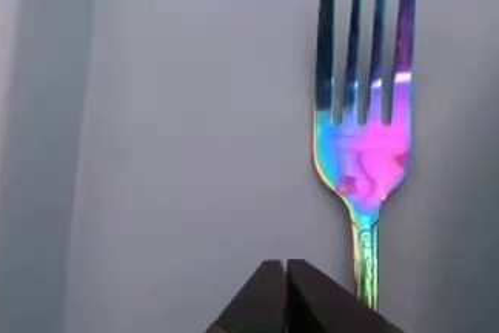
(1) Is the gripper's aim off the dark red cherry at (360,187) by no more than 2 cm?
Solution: Not in this picture.
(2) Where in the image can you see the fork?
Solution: (362,145)
